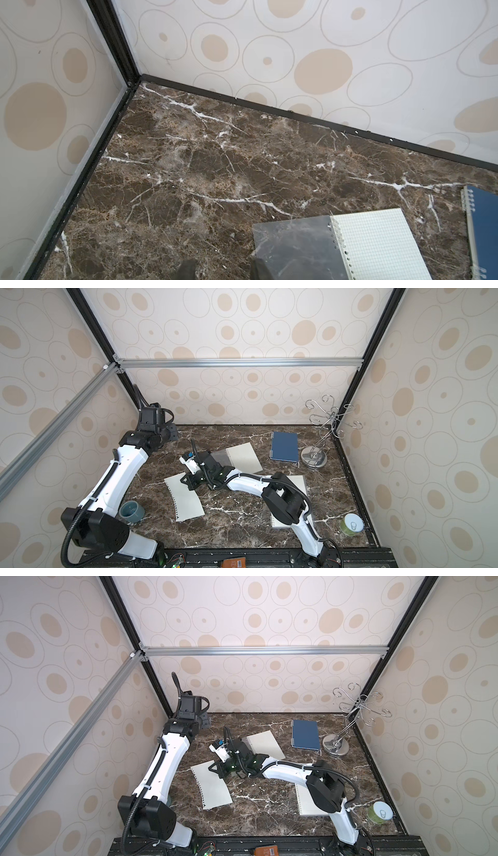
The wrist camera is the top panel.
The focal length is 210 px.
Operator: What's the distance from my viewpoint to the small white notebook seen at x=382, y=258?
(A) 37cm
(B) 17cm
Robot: A
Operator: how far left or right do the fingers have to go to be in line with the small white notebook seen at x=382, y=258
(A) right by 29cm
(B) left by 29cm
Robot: A
